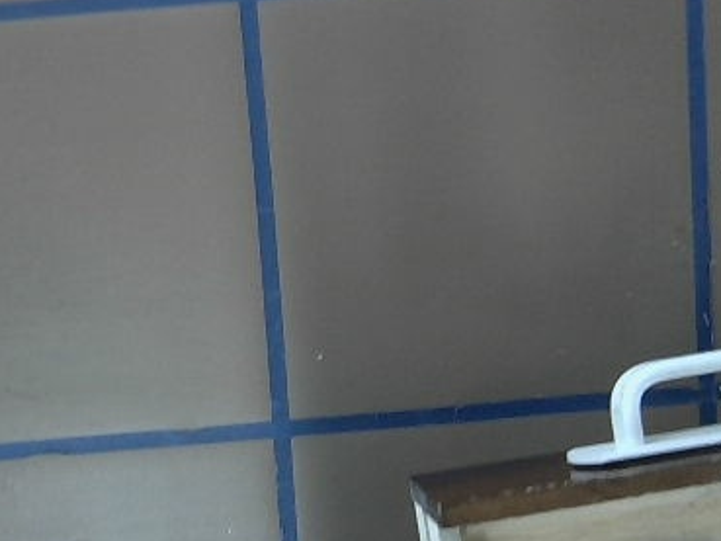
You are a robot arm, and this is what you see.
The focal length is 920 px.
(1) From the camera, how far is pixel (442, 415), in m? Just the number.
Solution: 0.515
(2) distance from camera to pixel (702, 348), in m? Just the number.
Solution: 0.529
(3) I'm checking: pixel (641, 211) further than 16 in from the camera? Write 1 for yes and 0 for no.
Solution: 1
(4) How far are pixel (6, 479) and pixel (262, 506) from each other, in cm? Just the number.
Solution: 14.5
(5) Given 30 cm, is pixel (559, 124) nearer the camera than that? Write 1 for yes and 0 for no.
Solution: 0
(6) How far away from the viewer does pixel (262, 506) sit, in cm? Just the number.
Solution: 50.5
